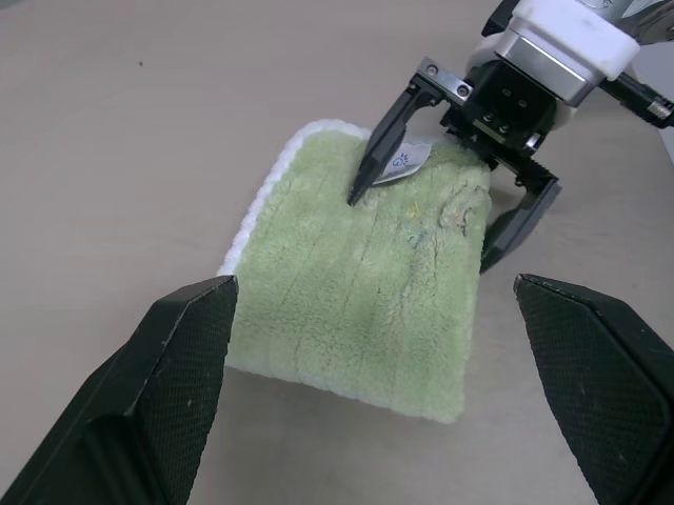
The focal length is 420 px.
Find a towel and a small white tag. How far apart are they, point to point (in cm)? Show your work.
Towel: at (356, 305), depth: about 17.4 cm
Small white tag: at (411, 157), depth: about 22.0 cm
Difference across the image: about 7.9 cm
Depth difference = 22.0 - 17.4 = 4.6 cm
Total distance = sqrt(difference across the image^2 + depth difference^2) = sqrt(7.9^2 + 4.6^2) = 9.1 cm
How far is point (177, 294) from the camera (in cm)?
8.4
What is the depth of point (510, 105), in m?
0.185
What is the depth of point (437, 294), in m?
0.174
